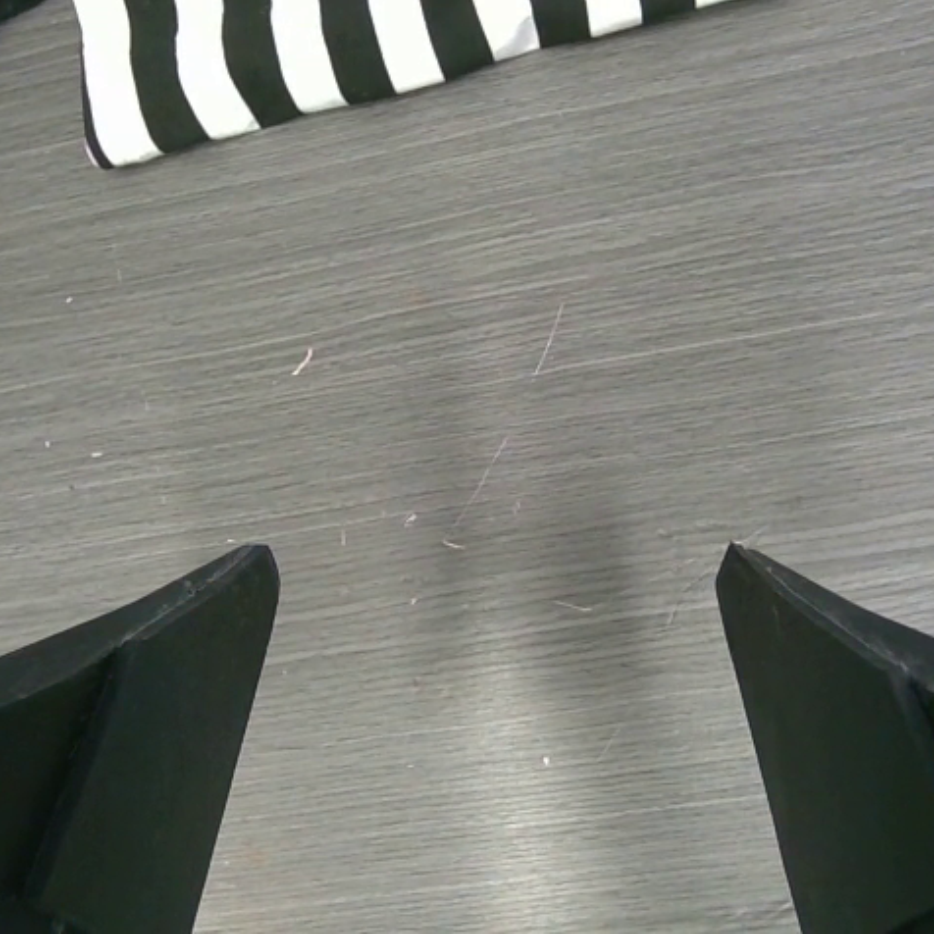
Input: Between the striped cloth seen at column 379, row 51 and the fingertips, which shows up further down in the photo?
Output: The fingertips are further down in the photo.
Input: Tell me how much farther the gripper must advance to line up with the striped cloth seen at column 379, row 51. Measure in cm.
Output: Approx. 21.8 cm.
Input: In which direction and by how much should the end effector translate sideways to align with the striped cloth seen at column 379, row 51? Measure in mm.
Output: Looks like 44 mm left.
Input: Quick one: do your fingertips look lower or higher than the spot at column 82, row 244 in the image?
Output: The fingertips are lower in the image.
